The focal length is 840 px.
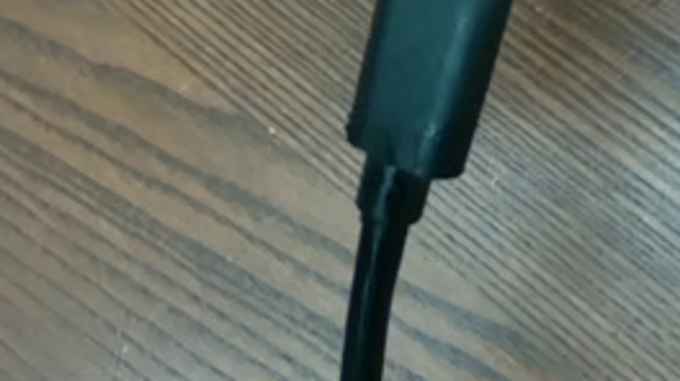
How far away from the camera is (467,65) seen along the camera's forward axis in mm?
74

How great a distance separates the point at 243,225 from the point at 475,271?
0.072m

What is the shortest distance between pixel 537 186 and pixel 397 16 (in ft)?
0.552

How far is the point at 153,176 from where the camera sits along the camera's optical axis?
0.268 m

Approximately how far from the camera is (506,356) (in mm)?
237

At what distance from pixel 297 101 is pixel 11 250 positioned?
0.110m

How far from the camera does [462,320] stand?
24.0 cm

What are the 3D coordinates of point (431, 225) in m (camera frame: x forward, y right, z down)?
(0.243, 0.027, 0.010)

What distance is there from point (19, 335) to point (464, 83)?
0.242m

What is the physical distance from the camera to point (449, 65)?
0.243 feet

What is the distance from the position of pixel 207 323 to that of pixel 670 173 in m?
0.144

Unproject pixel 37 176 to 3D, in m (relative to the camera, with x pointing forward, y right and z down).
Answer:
(0.279, -0.100, -0.005)

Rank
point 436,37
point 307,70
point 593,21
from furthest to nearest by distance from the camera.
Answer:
1. point 307,70
2. point 593,21
3. point 436,37

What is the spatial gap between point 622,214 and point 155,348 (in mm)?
147

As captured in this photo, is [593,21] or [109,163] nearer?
[593,21]

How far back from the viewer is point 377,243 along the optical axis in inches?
3.31

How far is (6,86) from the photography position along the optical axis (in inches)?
11.16

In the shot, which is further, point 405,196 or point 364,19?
point 364,19

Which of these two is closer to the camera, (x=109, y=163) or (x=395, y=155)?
(x=395, y=155)

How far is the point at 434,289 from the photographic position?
0.795ft

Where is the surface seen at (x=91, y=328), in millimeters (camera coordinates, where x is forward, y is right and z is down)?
(272, -80, 44)

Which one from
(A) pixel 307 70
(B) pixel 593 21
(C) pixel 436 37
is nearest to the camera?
(C) pixel 436 37

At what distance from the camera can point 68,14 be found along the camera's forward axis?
0.278 m
